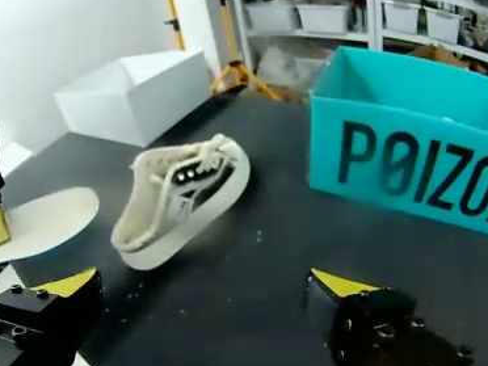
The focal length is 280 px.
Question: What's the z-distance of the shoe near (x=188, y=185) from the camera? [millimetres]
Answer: 368 millimetres.

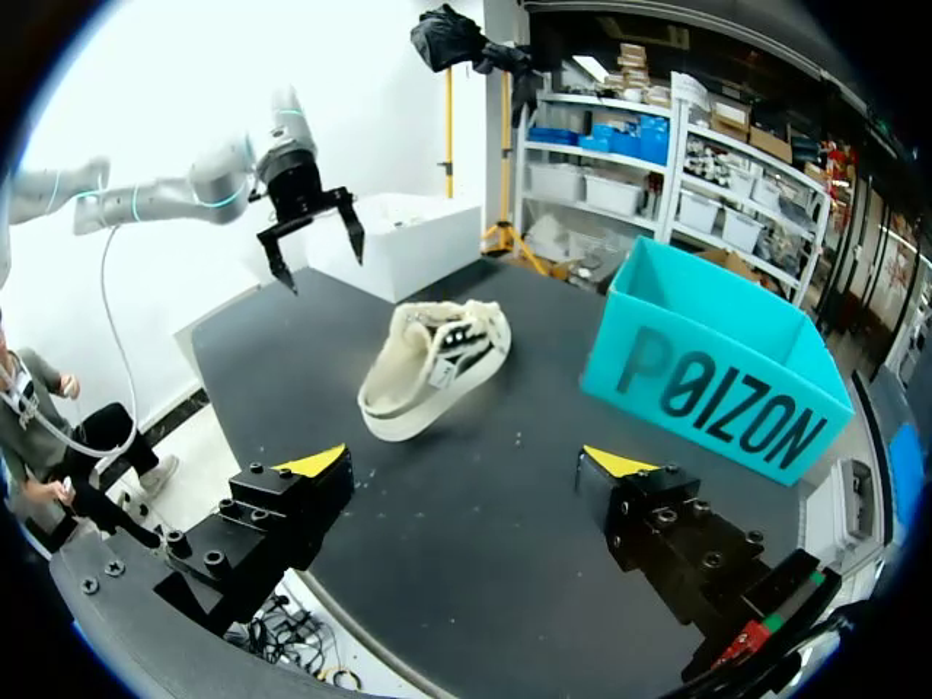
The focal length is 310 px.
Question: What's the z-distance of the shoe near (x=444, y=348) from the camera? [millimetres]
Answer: 346 millimetres.

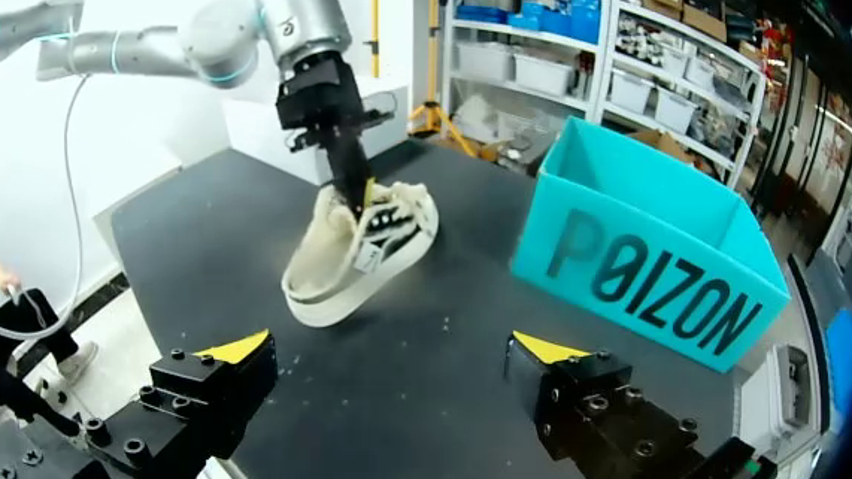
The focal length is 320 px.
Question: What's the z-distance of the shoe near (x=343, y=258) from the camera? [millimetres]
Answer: 350 millimetres.

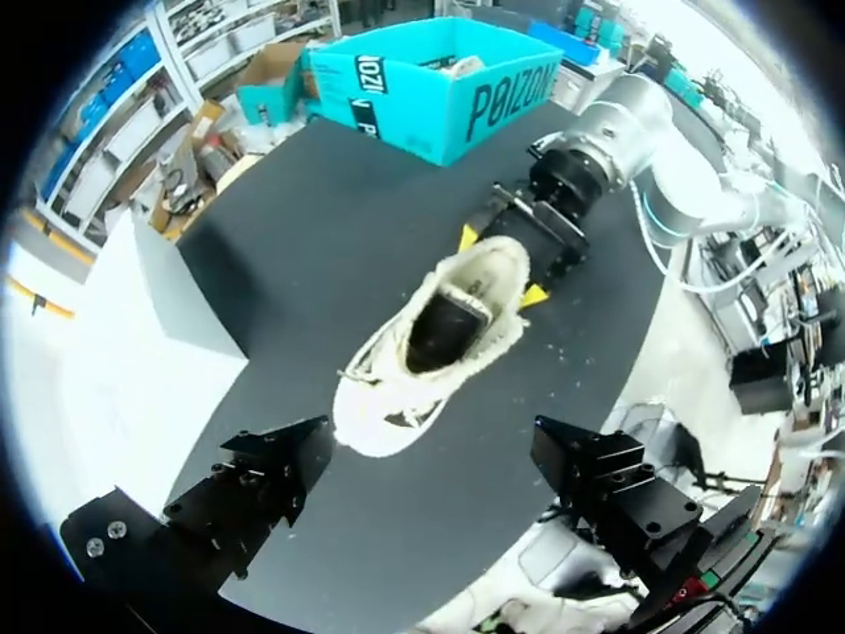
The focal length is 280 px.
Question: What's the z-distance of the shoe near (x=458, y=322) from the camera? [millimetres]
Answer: 224 millimetres.

